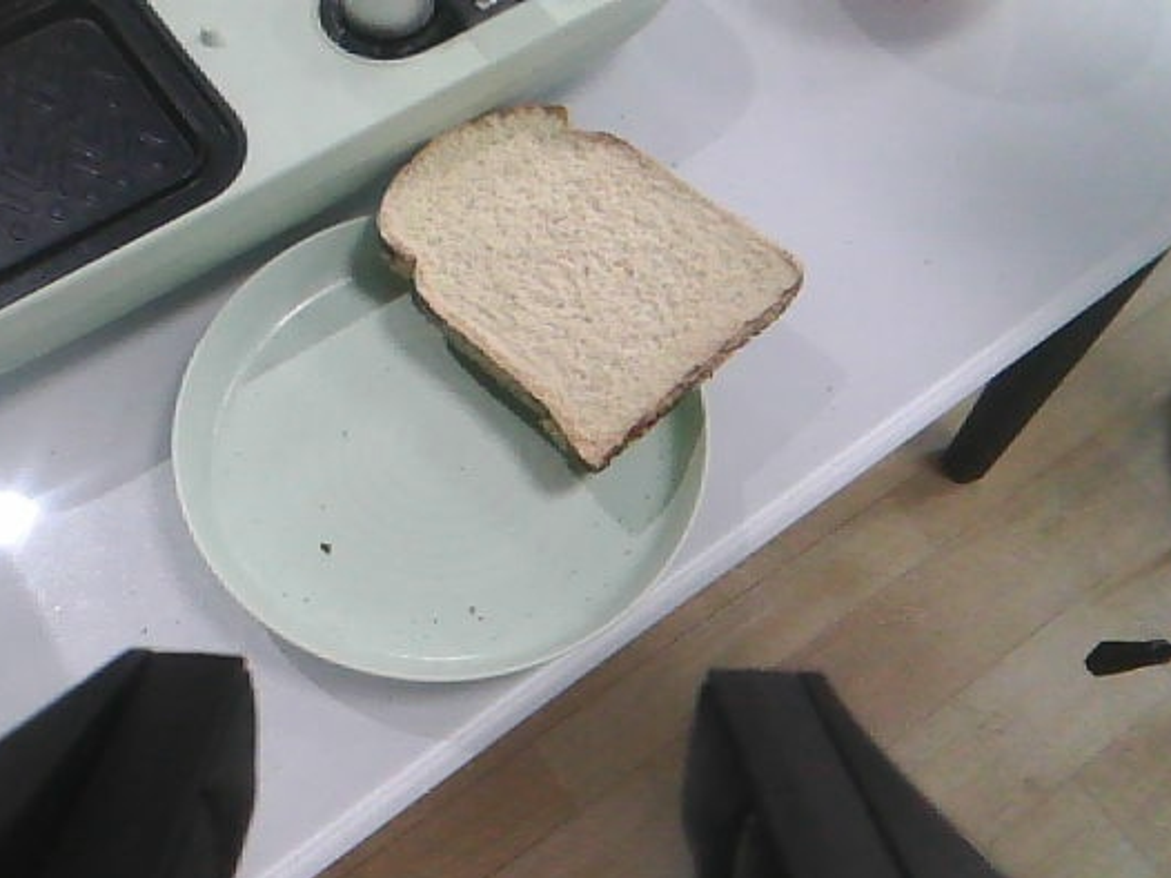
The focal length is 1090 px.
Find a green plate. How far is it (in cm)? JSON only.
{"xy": [372, 502], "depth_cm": 38.4}
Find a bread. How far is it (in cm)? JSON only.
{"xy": [575, 268], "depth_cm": 39.6}
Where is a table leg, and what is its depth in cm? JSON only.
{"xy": [991, 435], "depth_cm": 113.3}
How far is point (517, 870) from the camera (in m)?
1.068
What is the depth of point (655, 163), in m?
0.416
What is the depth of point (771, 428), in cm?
40.4
